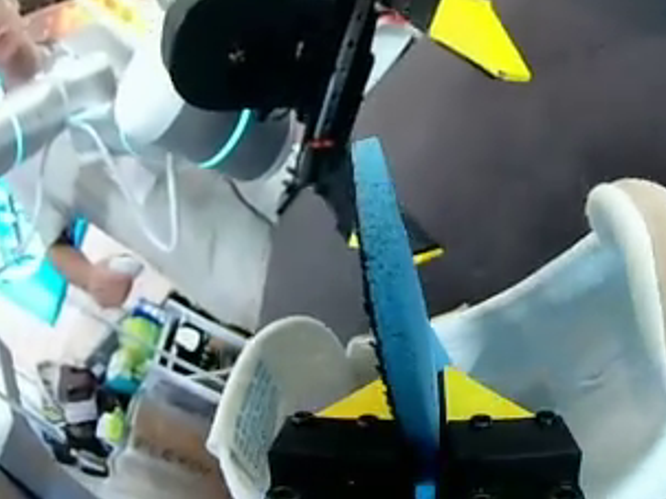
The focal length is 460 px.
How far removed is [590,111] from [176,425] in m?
2.055

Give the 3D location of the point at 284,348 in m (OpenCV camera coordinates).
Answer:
(-0.016, 0.031, 0.142)

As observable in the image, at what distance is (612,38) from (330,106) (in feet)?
0.777

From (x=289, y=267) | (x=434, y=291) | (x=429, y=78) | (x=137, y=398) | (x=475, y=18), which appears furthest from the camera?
(x=137, y=398)

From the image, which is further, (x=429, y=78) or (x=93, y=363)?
(x=93, y=363)

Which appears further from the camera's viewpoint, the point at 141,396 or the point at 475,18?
the point at 141,396

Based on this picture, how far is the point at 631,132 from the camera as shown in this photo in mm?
232

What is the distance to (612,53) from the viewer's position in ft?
0.908

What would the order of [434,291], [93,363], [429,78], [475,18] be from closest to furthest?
1. [475,18]
2. [434,291]
3. [429,78]
4. [93,363]

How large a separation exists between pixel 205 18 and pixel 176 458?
2.055 metres

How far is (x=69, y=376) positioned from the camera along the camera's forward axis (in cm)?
199.8

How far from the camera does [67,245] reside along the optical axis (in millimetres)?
901

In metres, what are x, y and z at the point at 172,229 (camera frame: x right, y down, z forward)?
(-0.311, -0.032, 0.857)

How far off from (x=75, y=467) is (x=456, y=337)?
250.4cm

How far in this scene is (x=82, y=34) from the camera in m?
0.842

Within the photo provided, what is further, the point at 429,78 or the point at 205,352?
the point at 205,352

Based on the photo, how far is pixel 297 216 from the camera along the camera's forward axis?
788 mm

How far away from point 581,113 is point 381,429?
0.289 metres

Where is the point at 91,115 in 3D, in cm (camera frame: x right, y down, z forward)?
(-37.6, -18.6, 61.4)

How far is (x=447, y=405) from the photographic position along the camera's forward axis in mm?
94

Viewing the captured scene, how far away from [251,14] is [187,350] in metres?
2.057

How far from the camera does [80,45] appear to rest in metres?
0.807

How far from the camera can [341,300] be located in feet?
1.582
